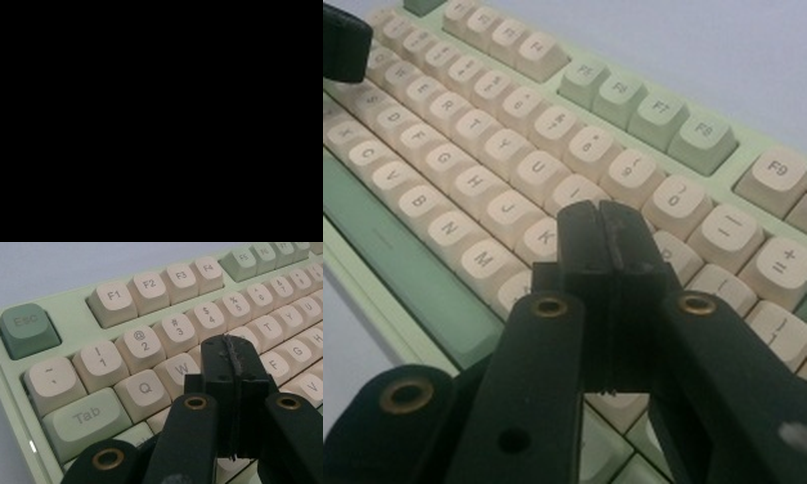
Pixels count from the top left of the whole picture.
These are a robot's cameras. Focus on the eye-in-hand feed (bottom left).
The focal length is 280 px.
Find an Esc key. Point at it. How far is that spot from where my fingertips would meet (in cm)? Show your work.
Where the fingertips would meet: pixel (220, 360), depth ≈ 11.2 cm
Esc key: pixel (27, 329), depth ≈ 10.8 cm
Ahead = object depth − fingertip depth = 10.8 − 11.2 = -0.4 cm
Right of the fingertips ≈ -7.5 cm
Down from the fingertips ≈ -1.2 cm
Straight-line distance = √(ahead² + right² + down²) = √((-0.4)² + (-7.5)² + (-1.2)²) = 7.6 cm
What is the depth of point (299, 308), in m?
0.17
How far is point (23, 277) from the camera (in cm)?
17.2
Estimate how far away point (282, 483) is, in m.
0.07
